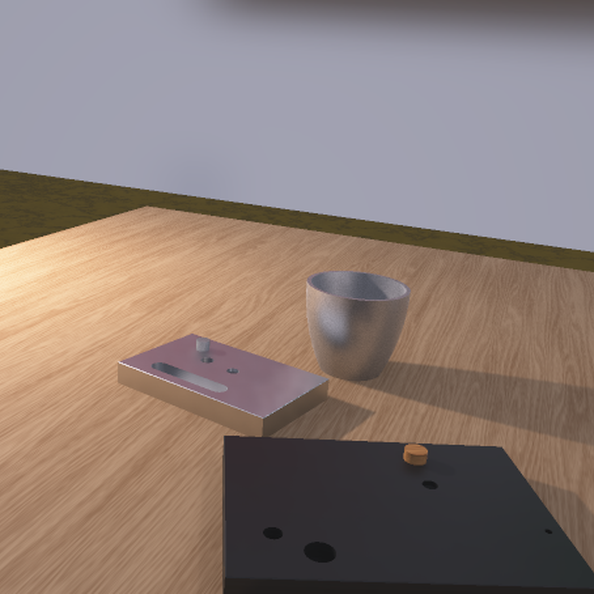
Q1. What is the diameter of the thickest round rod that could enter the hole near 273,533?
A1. roughly 1.2 centimeters

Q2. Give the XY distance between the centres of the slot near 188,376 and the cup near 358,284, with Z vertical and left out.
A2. roughly 17.7 centimeters

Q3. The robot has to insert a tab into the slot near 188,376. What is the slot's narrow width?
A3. roughly 1.6 centimeters

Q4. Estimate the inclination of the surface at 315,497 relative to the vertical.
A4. roughly 90 degrees

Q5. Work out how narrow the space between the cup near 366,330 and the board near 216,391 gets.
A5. roughly 3.8 centimeters

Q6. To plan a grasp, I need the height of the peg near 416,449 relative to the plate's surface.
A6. roughly 0.8 centimeters

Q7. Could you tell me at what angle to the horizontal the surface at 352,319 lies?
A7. roughly 85 degrees

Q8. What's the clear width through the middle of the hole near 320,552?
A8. roughly 1.8 centimeters

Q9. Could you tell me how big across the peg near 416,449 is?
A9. roughly 1.6 centimeters

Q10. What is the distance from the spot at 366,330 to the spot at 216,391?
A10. roughly 14.8 centimeters

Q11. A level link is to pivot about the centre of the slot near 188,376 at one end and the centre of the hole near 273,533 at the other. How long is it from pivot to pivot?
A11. roughly 22.3 centimeters

